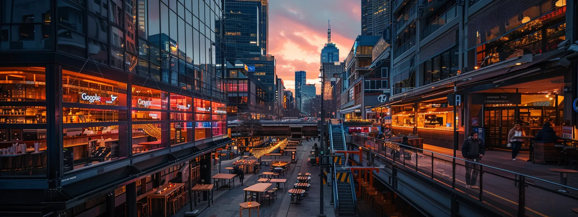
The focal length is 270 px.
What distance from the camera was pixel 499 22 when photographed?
15.8 meters

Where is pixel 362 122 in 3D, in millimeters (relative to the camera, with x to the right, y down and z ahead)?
(8504, 1671, 31828)

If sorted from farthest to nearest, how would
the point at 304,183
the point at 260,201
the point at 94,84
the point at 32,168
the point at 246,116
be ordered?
the point at 246,116 → the point at 304,183 → the point at 260,201 → the point at 94,84 → the point at 32,168

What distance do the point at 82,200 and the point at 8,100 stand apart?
3.60 m

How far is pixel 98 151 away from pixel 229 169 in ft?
65.3

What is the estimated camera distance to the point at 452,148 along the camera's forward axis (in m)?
20.0

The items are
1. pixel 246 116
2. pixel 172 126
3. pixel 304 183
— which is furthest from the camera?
pixel 246 116

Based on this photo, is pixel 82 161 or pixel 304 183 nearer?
pixel 82 161

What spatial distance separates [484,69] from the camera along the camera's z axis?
16359mm

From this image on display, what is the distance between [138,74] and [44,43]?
4239 mm

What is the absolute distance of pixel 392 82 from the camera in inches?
1395

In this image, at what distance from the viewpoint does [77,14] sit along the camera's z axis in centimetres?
888

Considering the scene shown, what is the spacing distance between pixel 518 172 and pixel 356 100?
52.2 meters

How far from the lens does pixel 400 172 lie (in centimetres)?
1413

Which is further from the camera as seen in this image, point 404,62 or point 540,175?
point 404,62

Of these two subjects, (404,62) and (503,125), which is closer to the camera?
(503,125)

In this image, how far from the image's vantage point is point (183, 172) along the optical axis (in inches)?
755

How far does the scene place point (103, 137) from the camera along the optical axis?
10.6m

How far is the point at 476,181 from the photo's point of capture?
8.16 m

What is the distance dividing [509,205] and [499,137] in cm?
1403

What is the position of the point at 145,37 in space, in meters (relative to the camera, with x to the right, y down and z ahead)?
(-6.88, -3.37, 13.09)

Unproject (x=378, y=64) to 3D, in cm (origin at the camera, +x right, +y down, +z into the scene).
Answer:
(1797, -881, 5469)

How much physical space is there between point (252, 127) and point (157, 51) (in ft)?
96.7
